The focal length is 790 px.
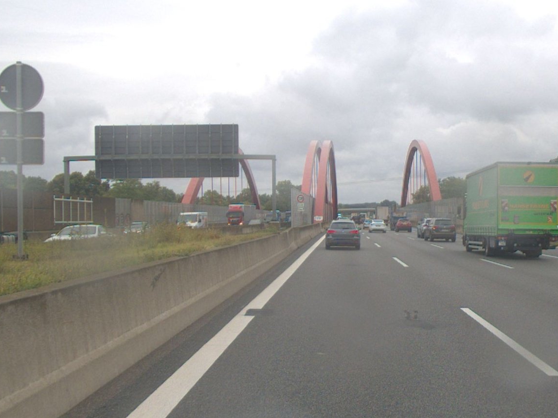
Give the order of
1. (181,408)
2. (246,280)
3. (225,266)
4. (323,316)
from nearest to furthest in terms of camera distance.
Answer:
(181,408) → (323,316) → (225,266) → (246,280)

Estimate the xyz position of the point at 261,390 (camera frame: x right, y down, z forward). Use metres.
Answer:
(-0.15, 1.54, 7.02)

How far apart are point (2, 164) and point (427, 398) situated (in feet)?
30.1

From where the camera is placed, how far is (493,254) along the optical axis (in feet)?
106

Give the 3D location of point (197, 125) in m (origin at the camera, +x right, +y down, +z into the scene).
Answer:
(-7.88, -7.85, 78.28)

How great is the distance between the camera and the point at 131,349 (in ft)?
26.7

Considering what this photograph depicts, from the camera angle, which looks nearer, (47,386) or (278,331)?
(47,386)

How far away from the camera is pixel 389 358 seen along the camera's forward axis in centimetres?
863

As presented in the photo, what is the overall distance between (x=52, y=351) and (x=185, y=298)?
200 inches

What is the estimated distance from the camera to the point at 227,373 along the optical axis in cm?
796

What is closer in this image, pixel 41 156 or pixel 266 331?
pixel 266 331

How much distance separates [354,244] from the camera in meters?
36.7

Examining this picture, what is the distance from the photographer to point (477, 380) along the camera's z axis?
7403 mm

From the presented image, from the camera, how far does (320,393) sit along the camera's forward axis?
22.4ft

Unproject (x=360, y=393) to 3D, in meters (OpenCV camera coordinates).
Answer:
(0.71, 1.54, 6.83)

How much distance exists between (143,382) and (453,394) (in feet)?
9.37

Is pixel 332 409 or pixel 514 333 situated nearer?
pixel 332 409

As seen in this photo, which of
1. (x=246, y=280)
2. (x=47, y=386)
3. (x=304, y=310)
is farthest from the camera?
(x=246, y=280)

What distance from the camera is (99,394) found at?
7.03 m

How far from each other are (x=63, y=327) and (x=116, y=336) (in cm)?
141

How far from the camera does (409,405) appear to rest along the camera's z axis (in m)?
6.45

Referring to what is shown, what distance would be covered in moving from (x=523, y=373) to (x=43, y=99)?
30.1 feet

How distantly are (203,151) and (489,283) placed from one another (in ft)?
201
